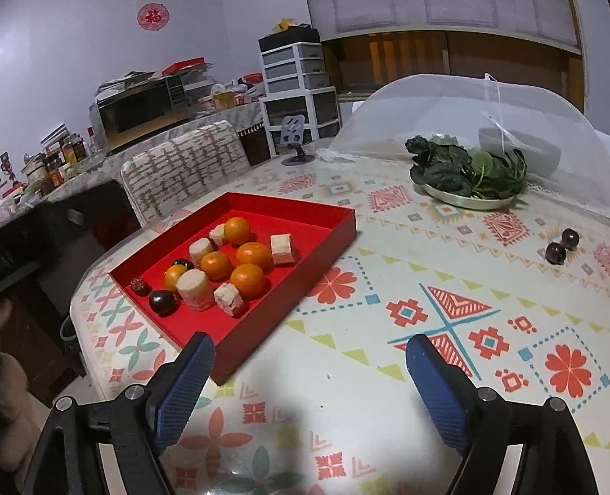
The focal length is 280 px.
I'd like the distance from the camera to point column 93, row 166. (in centimetres) Just the number.
92.5
How far do you reckon point column 276, row 326 is from point column 533, row 381 (centimetres)? Just the number.
22.3
Point column 149, row 390 and point column 361, row 114: which is further from the camera?
point column 361, row 114
Is point column 276, row 326 located more distant from the camera compared to point column 307, row 445? True or false?
True.
Looking at this photo, what's the depth of point column 533, row 381 (centimetres)? Just the number.
13.5
Point column 232, row 200 is how far from the camera (centimetres)? Just the number.
44.0
Estimate the real-world distance between point column 149, row 390 and point column 361, row 114. (in centimetres) Just the number.
63.3
Tell me the distance between point column 93, row 166 and point column 307, row 445. (in centimetres) Just the number.
132.0
